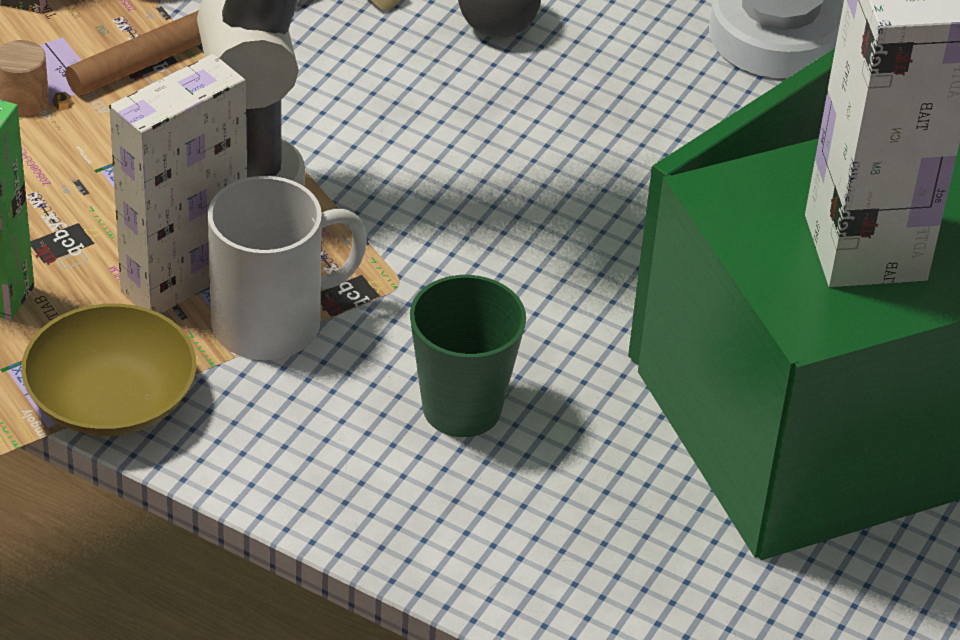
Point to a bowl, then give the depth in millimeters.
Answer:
(108, 368), 1902 millimeters

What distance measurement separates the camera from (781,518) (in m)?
1.788

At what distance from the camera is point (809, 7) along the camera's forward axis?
6.944ft

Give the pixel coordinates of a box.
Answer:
(174, 177)

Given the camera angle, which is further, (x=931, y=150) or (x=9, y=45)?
(x=9, y=45)

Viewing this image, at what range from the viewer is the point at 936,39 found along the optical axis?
1595mm

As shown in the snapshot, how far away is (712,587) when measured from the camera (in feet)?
5.888

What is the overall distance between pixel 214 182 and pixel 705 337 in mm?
367

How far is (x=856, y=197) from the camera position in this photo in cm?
167.8

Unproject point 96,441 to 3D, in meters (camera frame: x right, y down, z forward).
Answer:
(-0.262, 0.083, 1.859)

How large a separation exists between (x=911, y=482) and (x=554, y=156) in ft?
1.395

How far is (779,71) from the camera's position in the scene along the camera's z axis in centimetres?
215.9

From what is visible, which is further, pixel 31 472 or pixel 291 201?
pixel 31 472

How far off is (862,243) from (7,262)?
0.601 m

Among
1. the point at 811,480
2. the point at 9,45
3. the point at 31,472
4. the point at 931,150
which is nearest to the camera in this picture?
the point at 931,150

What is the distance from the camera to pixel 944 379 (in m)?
1.754

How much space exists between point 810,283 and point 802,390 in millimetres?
76

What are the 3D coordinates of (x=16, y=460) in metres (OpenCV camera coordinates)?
(-0.498, 0.151, 2.921)

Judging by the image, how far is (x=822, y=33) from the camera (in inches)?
84.90
